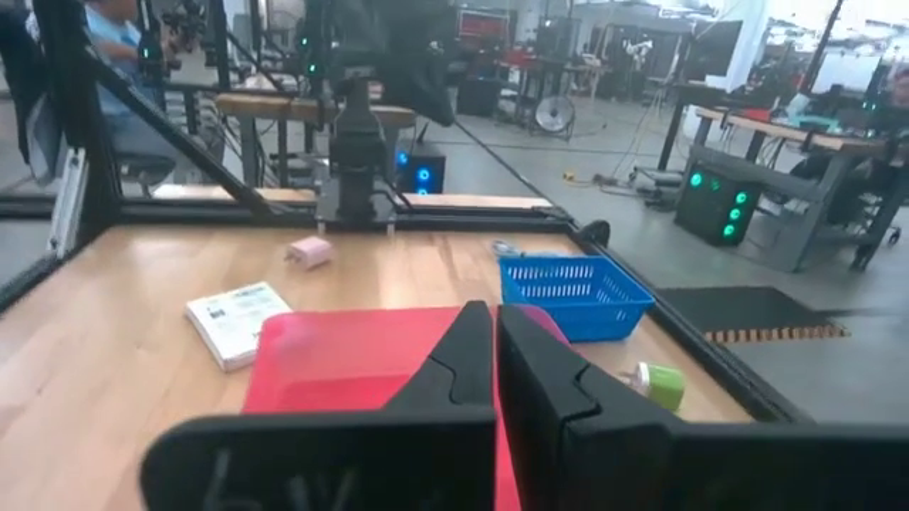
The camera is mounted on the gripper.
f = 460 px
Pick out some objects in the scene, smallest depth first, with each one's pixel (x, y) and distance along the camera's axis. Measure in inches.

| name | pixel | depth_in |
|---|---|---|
| wooden workbench | [102, 356] | 16.4 |
| red plastic tray | [345, 359] | 16.4 |
| white book | [230, 322] | 18.1 |
| pink charger plug | [310, 253] | 23.7 |
| blue plastic basket | [588, 298] | 23.8 |
| wooden workbench | [236, 104] | 69.2 |
| black floor mat | [723, 314] | 96.2 |
| wooden workbench | [848, 144] | 107.5 |
| black computer tower | [421, 166] | 111.4 |
| computer monitor | [854, 73] | 129.4 |
| black computer tower | [717, 209] | 131.2 |
| computer monitor | [713, 44] | 153.0 |
| electric fan | [553, 115] | 180.1 |

